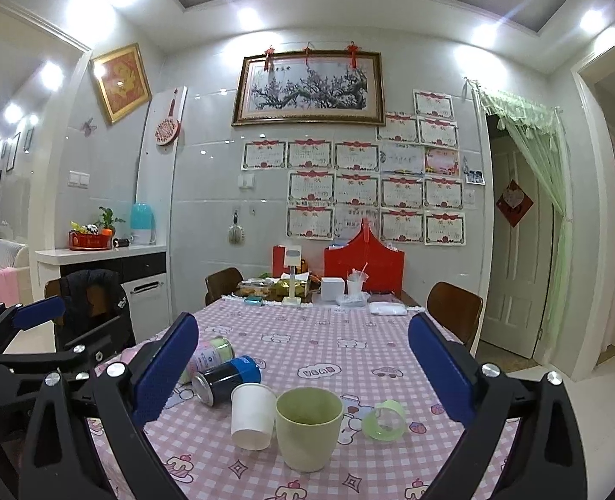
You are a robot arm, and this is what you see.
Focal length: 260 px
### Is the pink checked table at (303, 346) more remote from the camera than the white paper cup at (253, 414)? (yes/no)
Yes

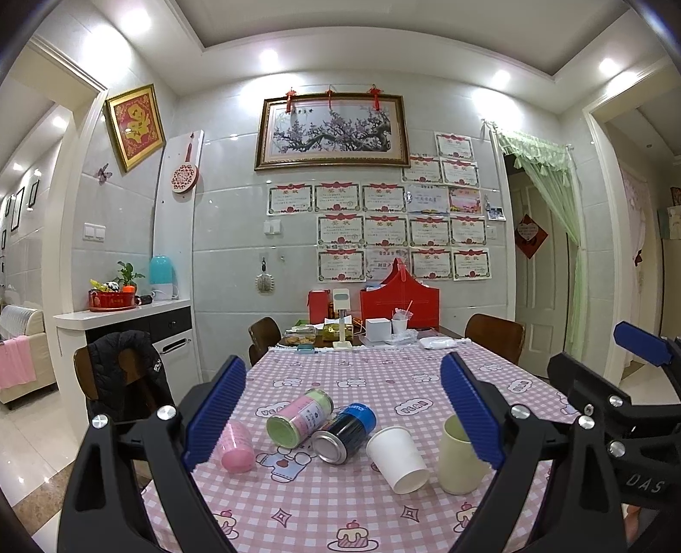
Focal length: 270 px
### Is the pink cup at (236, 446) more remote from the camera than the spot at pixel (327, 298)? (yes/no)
No

